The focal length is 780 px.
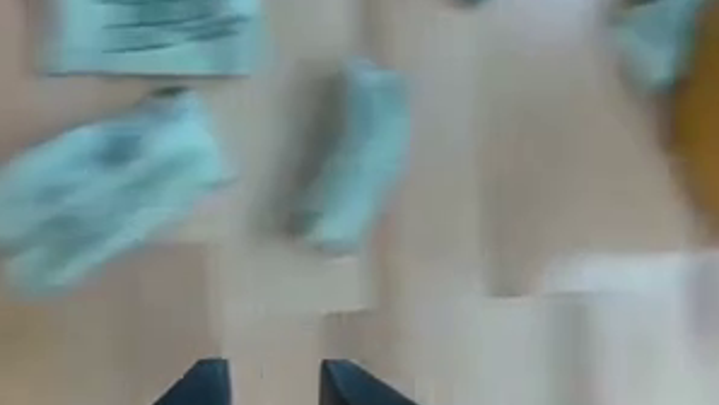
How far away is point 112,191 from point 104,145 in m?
0.011

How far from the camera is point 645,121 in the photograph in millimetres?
284

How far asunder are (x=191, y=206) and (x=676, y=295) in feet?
0.585

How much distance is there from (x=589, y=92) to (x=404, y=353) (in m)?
0.108

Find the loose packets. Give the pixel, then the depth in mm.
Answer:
[95, 189], 165 mm

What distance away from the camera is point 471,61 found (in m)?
0.243

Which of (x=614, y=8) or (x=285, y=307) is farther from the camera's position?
(x=614, y=8)

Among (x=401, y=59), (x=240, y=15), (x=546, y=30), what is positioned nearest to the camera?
(x=240, y=15)

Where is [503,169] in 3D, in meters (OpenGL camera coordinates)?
(0.041, 0.009, -0.247)

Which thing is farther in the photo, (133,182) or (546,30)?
(546,30)

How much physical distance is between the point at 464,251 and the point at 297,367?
0.207 feet

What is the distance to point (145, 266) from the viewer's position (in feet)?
0.593

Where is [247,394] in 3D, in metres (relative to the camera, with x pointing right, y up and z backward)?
(-0.028, -0.048, -0.192)

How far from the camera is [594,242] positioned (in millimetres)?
266

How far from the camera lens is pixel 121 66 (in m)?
0.180

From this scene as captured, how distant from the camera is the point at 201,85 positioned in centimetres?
19.4

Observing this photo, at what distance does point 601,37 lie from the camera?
0.903ft

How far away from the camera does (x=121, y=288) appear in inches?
6.95
